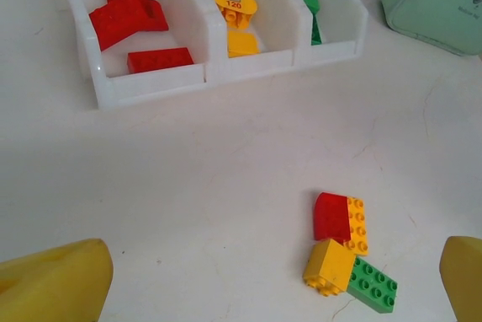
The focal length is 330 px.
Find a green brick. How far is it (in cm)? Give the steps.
Position in the image: (374, 288)
Opposite edges: (362, 302), (381, 273)
Apparent size = √((381 − 362)² + (302 − 273)²) = 35 px
Real size ≈ 3.5 cm
Depth = focal length × real size ÷ apparent size = 330 × 3.5 ÷ 35 = 33.0 cm
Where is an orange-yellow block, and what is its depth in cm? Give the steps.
Position in the image: (328, 271)
Opposite edges: (320, 293), (338, 244)
Apparent size = √((338 − 320)² + (293 − 244)²) = 52 px
Real size ≈ 5.0 cm
Depth = focal length × real size ÷ apparent size = 330 × 5.0 ÷ 52 = 31.7 cm
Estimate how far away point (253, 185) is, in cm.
35.1
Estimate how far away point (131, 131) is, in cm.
32.3
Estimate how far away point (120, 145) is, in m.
0.313
